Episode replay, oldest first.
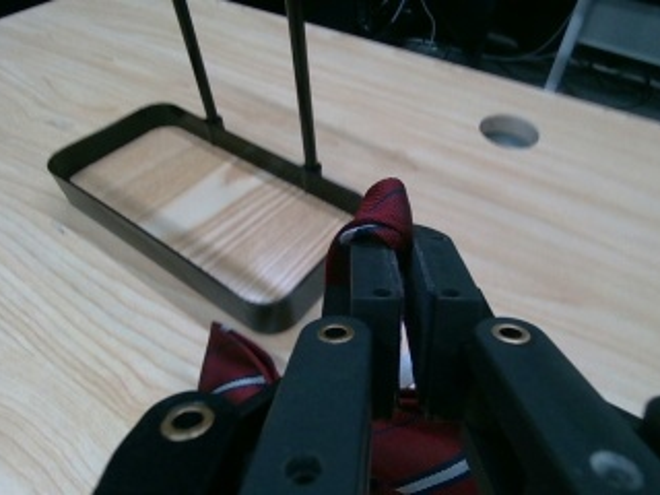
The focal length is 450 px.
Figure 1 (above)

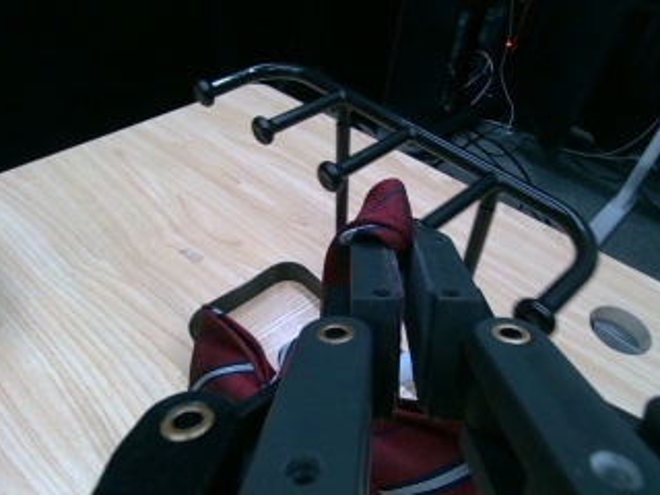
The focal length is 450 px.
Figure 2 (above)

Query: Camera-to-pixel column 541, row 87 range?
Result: about 154.9cm
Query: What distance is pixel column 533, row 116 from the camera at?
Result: about 161.8cm
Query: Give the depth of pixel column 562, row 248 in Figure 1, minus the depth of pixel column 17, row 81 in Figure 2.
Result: -51.9cm
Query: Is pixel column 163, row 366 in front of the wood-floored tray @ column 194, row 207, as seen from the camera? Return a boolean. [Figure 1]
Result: true
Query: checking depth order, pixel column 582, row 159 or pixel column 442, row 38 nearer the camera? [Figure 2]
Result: pixel column 442, row 38
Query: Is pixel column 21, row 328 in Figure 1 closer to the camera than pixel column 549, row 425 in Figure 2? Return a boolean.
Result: false
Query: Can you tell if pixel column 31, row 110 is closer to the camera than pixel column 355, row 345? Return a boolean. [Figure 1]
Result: false
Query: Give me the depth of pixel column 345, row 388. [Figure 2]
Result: about 6.0cm
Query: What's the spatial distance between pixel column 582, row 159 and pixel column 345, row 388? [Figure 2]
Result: about 196.9cm
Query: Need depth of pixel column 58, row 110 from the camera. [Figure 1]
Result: about 39.2cm
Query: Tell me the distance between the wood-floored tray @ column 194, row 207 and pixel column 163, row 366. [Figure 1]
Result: about 10.7cm
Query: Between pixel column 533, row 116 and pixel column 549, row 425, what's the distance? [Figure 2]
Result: about 180.3cm
